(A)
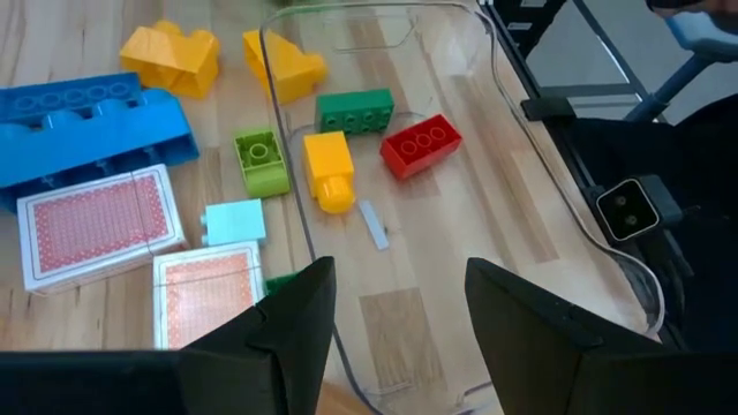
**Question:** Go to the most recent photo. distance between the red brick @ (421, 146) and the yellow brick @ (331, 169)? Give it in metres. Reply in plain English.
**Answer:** Straight-line distance, the red brick @ (421, 146) to the yellow brick @ (331, 169): 0.084 meters.

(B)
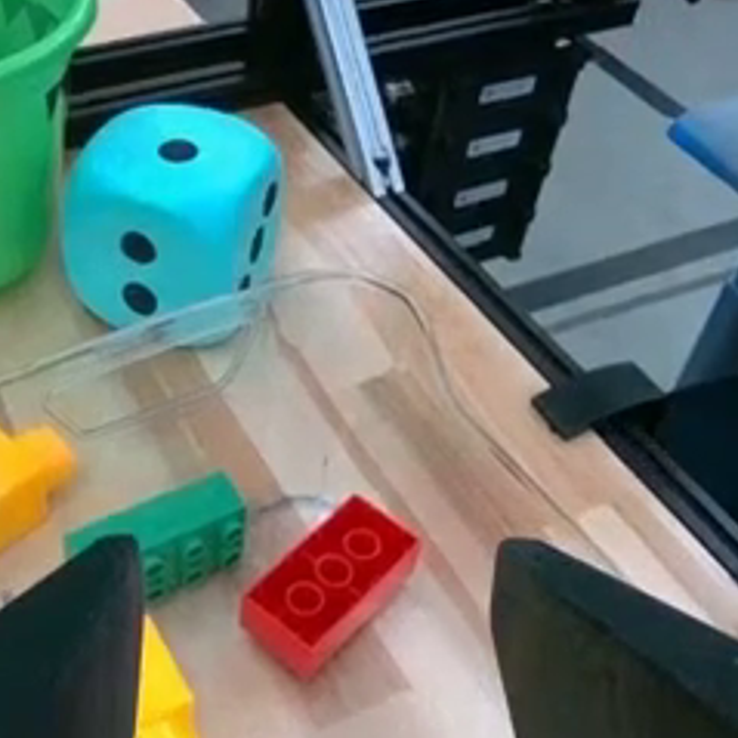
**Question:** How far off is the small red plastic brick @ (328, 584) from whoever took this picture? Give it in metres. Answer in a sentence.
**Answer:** In this image, the depth of the small red plastic brick @ (328, 584) is roughly 0.351 meters.

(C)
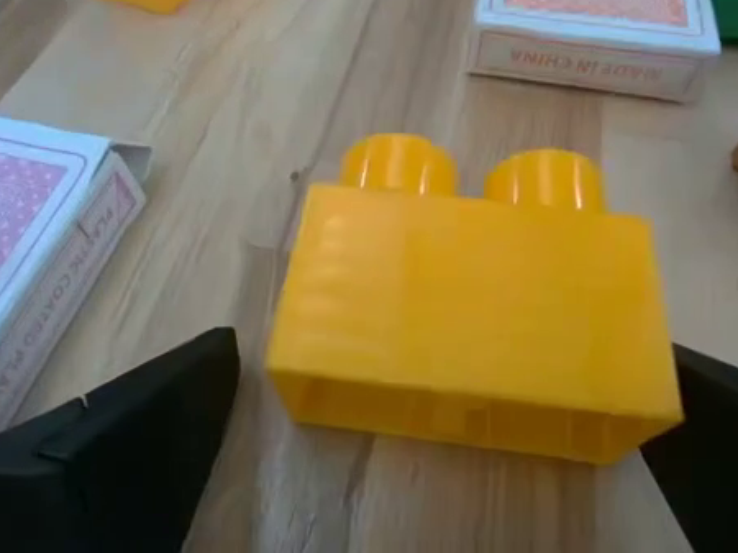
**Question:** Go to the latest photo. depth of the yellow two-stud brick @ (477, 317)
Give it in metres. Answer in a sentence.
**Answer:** Measured from the camera, the yellow two-stud brick @ (477, 317) is 0.084 meters away.

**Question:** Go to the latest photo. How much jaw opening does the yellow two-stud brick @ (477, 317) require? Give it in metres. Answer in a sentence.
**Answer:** The real-world width of the yellow two-stud brick @ (477, 317) is close to 0.061 meters.

